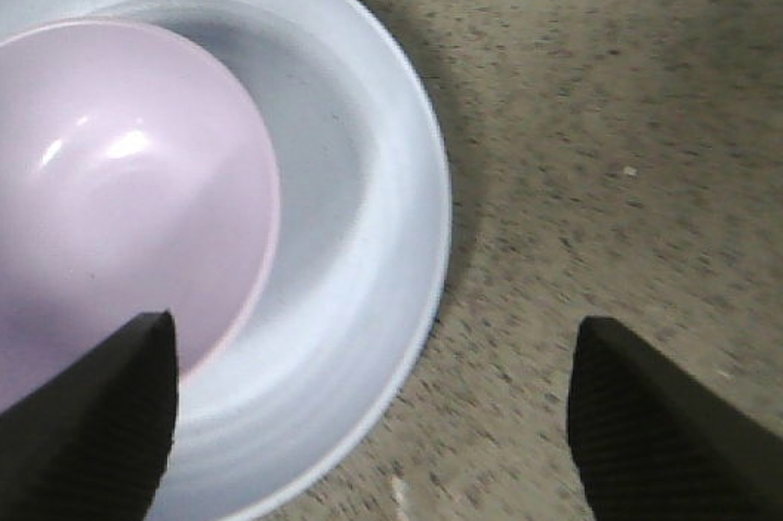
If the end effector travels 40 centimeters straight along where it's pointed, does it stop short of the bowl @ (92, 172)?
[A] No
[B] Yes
A
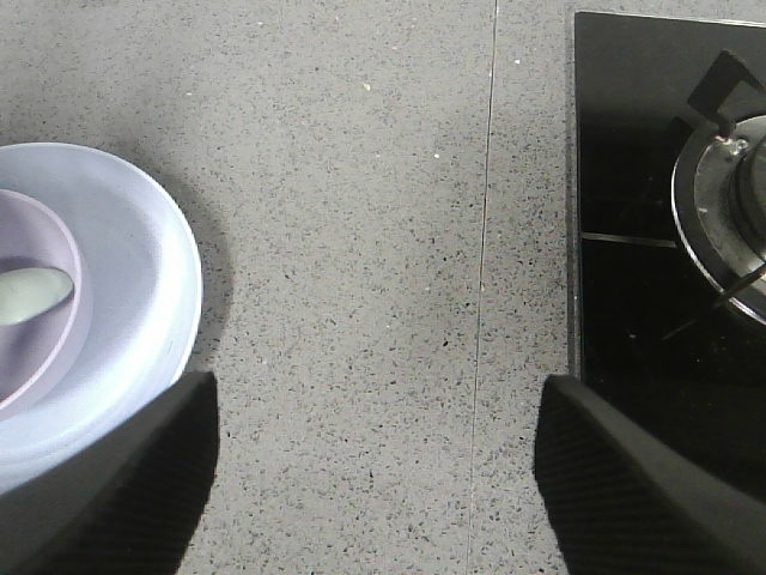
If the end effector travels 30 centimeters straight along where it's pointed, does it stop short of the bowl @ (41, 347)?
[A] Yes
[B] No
B
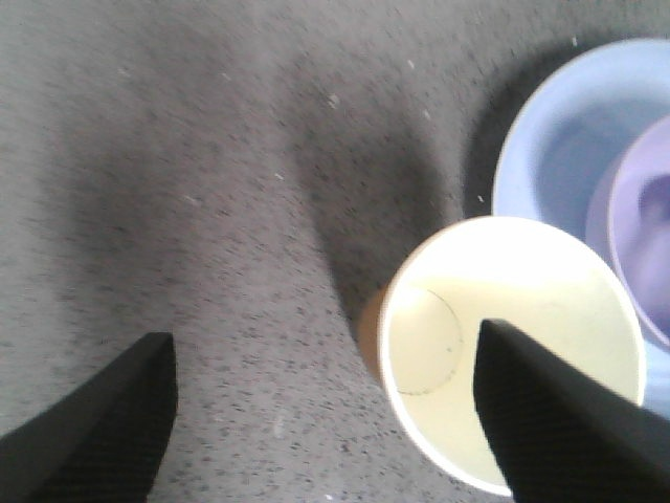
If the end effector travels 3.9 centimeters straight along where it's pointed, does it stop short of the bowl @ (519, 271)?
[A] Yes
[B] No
A
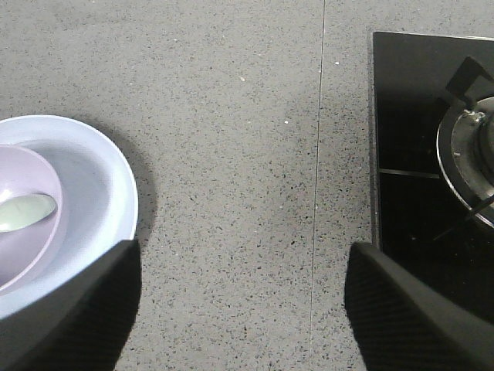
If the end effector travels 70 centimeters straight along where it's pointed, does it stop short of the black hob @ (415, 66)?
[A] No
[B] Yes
A
